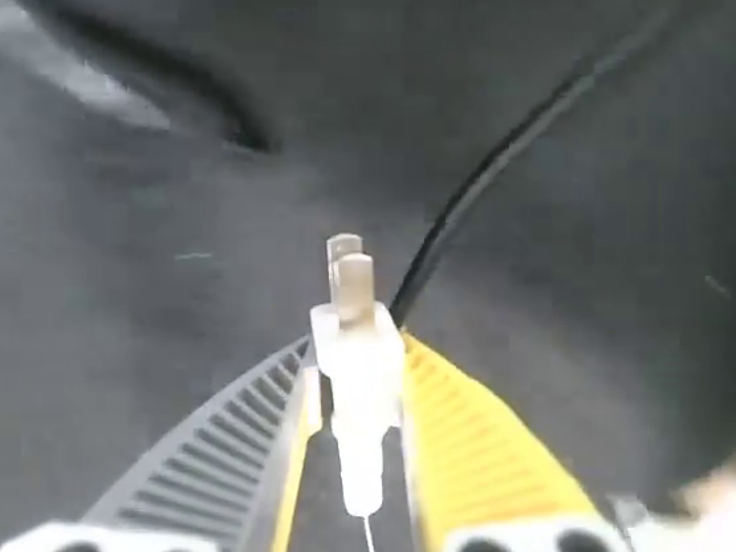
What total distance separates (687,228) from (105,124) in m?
0.148

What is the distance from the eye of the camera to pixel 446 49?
137 mm

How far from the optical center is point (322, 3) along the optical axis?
13.3cm

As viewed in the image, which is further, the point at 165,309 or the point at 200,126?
the point at 165,309

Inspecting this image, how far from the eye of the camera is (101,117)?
144mm

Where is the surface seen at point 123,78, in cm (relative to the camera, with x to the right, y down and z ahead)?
(-5.7, -4.6, 14.0)

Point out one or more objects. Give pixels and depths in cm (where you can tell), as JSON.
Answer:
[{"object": "white two-prong plug", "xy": [350, 307]}, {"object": "black cable", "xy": [516, 133]}, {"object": "dark worktop", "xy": [116, 317], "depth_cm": 16.8}]

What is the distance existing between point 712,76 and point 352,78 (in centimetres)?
8.4

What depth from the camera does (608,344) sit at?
172mm

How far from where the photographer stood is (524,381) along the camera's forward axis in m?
0.178

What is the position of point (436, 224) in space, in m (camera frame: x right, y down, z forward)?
(0.018, -0.013, 0.156)

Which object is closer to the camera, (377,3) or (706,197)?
(377,3)

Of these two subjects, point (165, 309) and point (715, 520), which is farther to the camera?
point (715, 520)

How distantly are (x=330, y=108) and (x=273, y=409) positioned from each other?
74mm

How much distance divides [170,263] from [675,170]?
131 mm

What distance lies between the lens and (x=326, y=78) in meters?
0.140

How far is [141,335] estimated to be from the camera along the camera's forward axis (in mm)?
170

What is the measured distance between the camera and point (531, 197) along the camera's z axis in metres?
0.153
